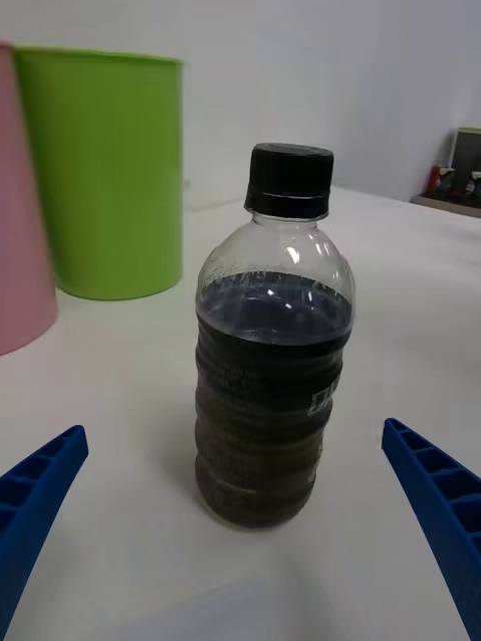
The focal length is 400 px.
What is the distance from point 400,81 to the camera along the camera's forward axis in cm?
105.6

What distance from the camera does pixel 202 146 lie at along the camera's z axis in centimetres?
69.3

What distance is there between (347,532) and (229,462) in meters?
0.081

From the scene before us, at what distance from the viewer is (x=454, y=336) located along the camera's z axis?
15.29 inches

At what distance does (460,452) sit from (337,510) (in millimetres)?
103

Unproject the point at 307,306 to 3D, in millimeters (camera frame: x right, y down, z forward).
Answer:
(25, -5, 144)

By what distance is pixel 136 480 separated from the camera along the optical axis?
228 millimetres

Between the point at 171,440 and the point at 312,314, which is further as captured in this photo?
the point at 171,440

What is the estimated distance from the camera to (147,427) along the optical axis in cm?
26.4

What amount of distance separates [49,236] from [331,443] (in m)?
0.329

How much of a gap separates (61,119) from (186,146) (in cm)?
37.4

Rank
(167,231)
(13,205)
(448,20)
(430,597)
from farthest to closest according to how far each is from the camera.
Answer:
1. (448,20)
2. (167,231)
3. (13,205)
4. (430,597)

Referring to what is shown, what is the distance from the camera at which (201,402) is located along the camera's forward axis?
18.4 centimetres

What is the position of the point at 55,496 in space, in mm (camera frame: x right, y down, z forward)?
(-59, 56, 124)

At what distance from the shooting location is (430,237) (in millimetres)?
662

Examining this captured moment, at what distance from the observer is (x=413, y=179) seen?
4.471ft

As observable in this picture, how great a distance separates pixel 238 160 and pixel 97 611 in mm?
741

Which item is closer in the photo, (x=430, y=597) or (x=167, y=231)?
(x=430, y=597)

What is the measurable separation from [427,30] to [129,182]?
111.6 centimetres

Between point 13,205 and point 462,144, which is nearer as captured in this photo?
point 13,205

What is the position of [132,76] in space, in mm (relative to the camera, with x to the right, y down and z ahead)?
(-89, -200, 321)

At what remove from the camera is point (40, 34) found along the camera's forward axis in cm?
46.3

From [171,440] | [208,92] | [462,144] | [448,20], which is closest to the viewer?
[171,440]
